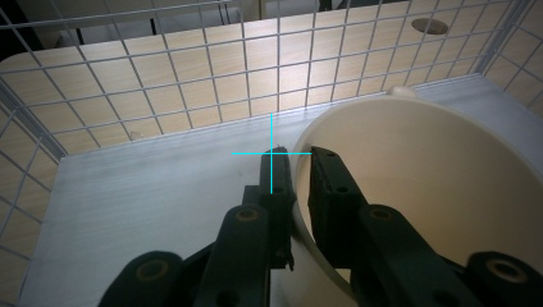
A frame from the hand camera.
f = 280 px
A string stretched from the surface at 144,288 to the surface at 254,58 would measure 309 millimeters.
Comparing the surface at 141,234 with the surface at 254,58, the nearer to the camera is the surface at 141,234.
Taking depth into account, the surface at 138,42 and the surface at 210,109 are 183 millimeters apart.
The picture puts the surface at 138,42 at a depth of 363 millimeters.
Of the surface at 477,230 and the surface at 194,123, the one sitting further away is the surface at 194,123.
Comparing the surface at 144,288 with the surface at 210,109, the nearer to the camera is the surface at 144,288.
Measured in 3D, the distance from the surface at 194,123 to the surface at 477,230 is 219 millimeters.
